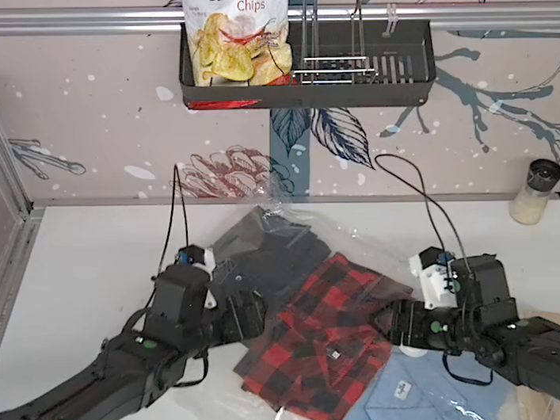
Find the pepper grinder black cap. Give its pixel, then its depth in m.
(542, 176), 1.116 m
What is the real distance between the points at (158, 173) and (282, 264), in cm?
36.3
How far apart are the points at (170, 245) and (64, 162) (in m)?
0.629
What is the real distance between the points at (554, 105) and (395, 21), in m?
0.421
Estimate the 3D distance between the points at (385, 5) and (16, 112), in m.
0.717
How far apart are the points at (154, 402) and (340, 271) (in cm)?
52.4
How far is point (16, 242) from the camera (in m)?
1.242
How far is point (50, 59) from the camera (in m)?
1.051
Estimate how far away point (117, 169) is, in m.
1.241
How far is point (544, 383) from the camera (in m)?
0.619
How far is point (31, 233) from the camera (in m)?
1.216
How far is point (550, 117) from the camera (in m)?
1.165
